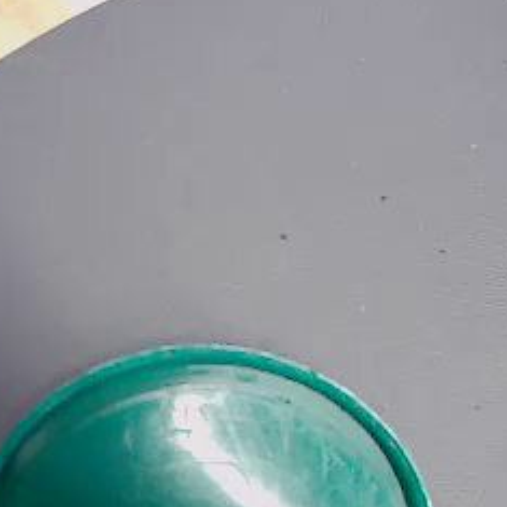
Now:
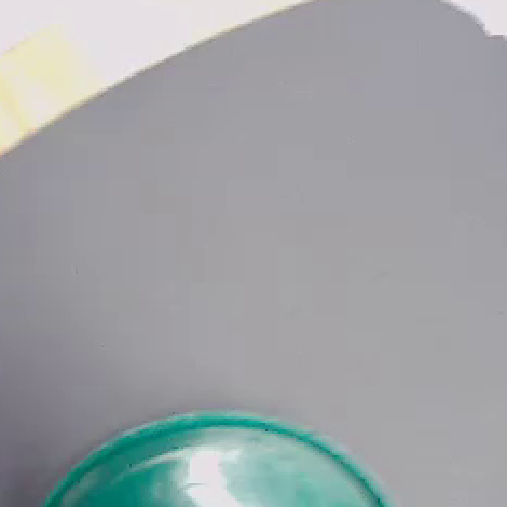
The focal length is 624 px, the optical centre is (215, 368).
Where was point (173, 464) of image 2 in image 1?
[151, 407]
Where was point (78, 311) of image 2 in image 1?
[43, 238]
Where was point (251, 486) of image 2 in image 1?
[243, 435]
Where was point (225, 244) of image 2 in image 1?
[209, 161]
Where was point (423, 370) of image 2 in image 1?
[438, 302]
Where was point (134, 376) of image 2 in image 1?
[105, 308]
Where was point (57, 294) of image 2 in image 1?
[20, 220]
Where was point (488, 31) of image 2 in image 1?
out of view
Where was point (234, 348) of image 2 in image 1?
[220, 274]
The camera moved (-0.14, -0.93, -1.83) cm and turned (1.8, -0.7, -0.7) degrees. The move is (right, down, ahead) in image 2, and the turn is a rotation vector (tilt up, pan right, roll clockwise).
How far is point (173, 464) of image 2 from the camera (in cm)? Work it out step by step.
Same point in image 1: (151, 407)
Lens distortion: small
With the camera's turn undone = (151, 407) rotated by (-1.8, 0.7, 0.7) degrees = (158, 426)
Shift in y = 426 − 464 = -38 px
Pixels from centre = 426 − 368 = 58 px
Depth = (focal length × move down − pixels from centre × move ahead) / shift = (624 × (-0.93) − 58 × (-1.83)) / (-38) = (-580.32 − (-106.14)) / (-38) = -474.18 / (-38) = 12.5 cm
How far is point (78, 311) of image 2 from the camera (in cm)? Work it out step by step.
Same point in image 1: (43, 238)
Lens distortion: too large to triangulate
Estimated depth ≈ 12.8 cm
